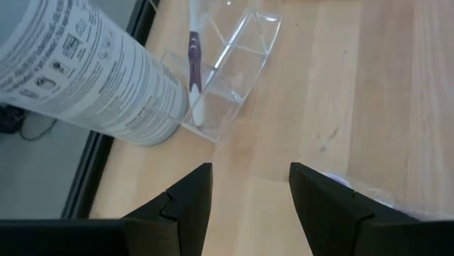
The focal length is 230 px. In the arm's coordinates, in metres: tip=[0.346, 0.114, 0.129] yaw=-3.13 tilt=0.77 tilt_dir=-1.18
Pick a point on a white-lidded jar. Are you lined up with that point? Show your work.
White-lidded jar: at (86, 71)
Where the gripper would land, going straight down: (285, 194)
Offset right in the image ≈ -0.123 m
Offset up in the image ≈ 0.082 m
Image right, in the arm's axes = (cos(yaw), sin(yaw)) = (cos(-3.13), sin(-3.13)) = (-1.000, -0.012)
Image up, in the arm's axes = (-sin(yaw), cos(yaw)) = (0.012, -1.000)
Move = offset right × image right + offset up × image up = -0.123 × (-1.000, -0.012) + 0.082 × (0.012, -1.000) = (0.124, -0.081) m
Target = tip + move = (0.346, 0.114) + (0.124, -0.081) = (0.470, 0.033) m
Length of the move = √(0.124² + (-0.081)²) = 0.148 m
Lined up (within 0.02 m)? 0.148 ≥ 0.02, so no
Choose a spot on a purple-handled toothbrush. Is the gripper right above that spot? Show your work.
Purple-handled toothbrush: at (195, 71)
Where the gripper would land, going straight down: (285, 194)
Offset right in the image ≈ -0.062 m
Offset up in the image ≈ 0.105 m
Image right, in the arm's axes = (cos(yaw), sin(yaw)) = (cos(-3.13), sin(-3.13)) = (-1.000, -0.012)
Image up, in the arm's axes = (-sin(yaw), cos(yaw)) = (0.012, -1.000)
Move = offset right × image right + offset up × image up = -0.062 × (-1.000, -0.012) + 0.105 × (0.012, -1.000) = (0.063, -0.104) m
Target = tip + move = (0.346, 0.114) + (0.063, -0.104) = (0.409, 0.010) m
Length of the move = √(0.063² + (-0.104)²) = 0.122 m
Lined up (within 0.02 m)? 0.122 ≥ 0.02, so no
